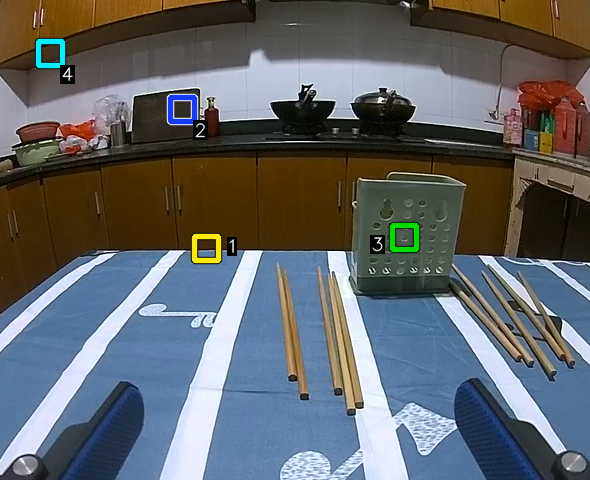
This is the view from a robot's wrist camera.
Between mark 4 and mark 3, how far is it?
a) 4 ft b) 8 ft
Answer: b
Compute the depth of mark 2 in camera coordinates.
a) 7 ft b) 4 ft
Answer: a
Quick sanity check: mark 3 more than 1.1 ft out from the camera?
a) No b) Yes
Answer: b
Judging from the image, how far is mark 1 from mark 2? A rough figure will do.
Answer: 3 ft
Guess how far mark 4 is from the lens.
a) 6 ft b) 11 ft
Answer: a
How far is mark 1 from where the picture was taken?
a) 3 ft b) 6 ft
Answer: b
